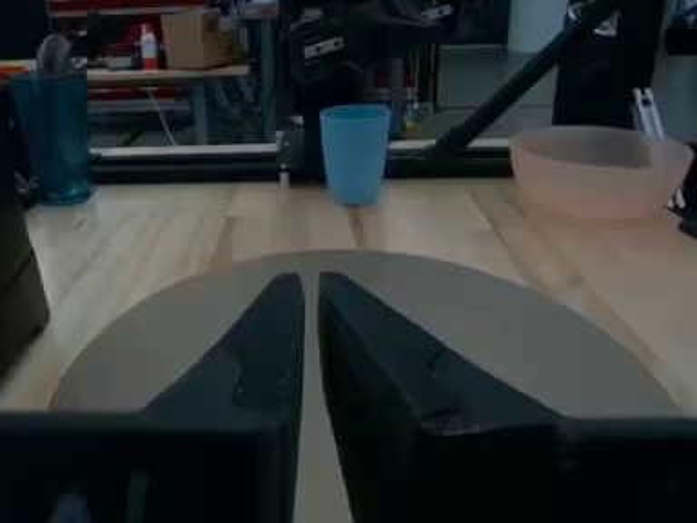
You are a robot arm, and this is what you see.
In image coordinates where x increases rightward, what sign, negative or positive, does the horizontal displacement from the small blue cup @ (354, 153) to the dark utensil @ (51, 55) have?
negative
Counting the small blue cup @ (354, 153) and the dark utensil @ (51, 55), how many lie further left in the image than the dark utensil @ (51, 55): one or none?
none
